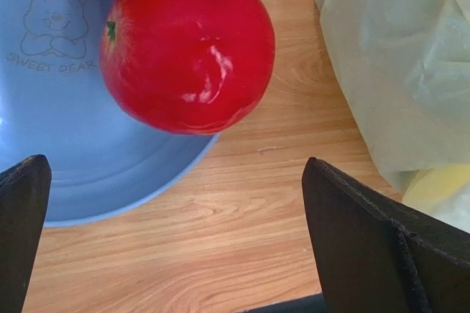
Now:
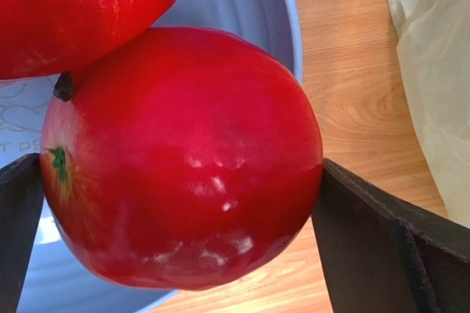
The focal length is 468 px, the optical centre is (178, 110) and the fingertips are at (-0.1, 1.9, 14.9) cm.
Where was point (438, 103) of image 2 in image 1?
[343, 42]
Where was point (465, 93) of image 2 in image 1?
[356, 29]
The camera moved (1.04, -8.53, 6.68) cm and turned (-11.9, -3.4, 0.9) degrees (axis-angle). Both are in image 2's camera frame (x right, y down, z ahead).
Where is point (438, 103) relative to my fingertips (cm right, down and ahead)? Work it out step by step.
Same point in image 1: (343, 42)
Lens distortion: small
Without the rotation = (343, 42) rotated by (11.9, 3.4, -0.9) degrees = (383, -68)
Disparity in y = -68 - 103 = -171 px
Pixels from centre = -68 - 110 = -178 px
Depth = (focal length · move down - pixels from centre · move ahead) / disparity = (468 · (-8.53) - (-178) · 6.68) / (-171) = (-3992.04 - (-1189.04)) / (-171) = -2803 / (-171) = 16.4 cm
Right of the camera = (x - centre x) · depth / focal length = (438 - 178) · 16.4 / 468 = 9.1 cm
Down from the camera = (y - centre y) · depth / focal length = (103 - 110) · 16.4 / 468 = -0.2 cm
Offset = (right, down, depth) - fingertips = (9.1, -0.2, 16.4) - (-0.1, 1.9, 14.9) = (9.2, -2.1, 1.5) cm
If I closed now, would that point be between the fingertips? no
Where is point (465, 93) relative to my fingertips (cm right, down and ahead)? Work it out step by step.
Same point in image 1: (356, 29)
Lens distortion: small
Without the rotation = (356, 29) rotated by (11.9, 3.4, -0.9) degrees = (399, -83)
Disparity in y = -83 - 93 = -176 px
Pixels from centre = -83 - 110 = -193 px
Depth = (focal length · move down - pixels from centre · move ahead) / disparity = (468 · (-8.53) - (-193) · 6.68) / (-176) = (-3992.04 - (-1289.24)) / (-176) = -2702.8 / (-176) = 15.4 cm
Right of the camera = (x - centre x) · depth / focal length = (465 - 178) · 15.4 / 468 = 9.4 cm
Down from the camera = (y - centre y) · depth / focal length = (93 - 110) · 15.4 / 468 = -0.6 cm
Offset = (right, down, depth) - fingertips = (9.4, -0.6, 15.4) - (-0.1, 1.9, 14.9) = (9.5, -2.5, 0.5) cm
If I closed now, would that point be between the fingertips? no
